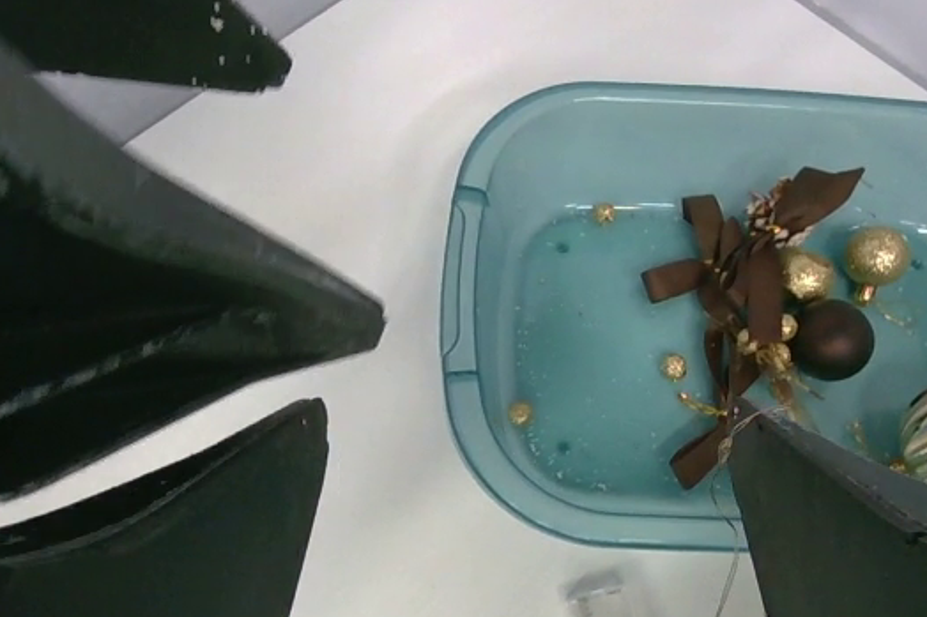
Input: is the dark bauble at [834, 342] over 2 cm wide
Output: Yes
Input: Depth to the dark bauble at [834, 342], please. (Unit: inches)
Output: Depth: 15.1 in.
